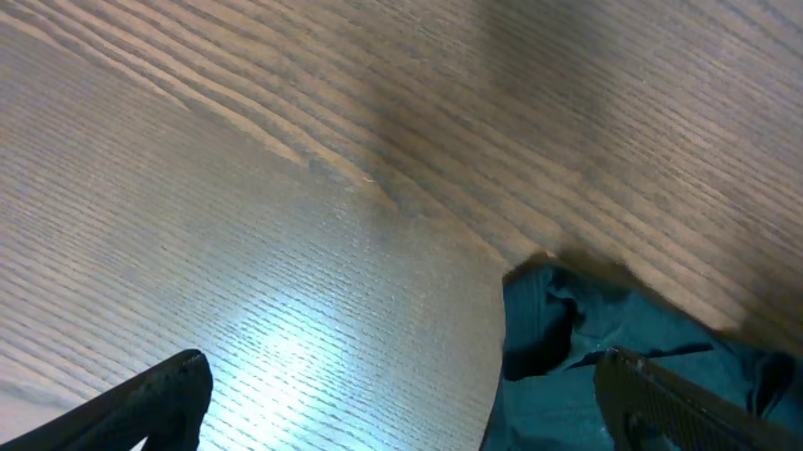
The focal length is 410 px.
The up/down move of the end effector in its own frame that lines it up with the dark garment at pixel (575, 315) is 7.1 cm down.
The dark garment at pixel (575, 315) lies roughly 16.2 cm from the fingertips.
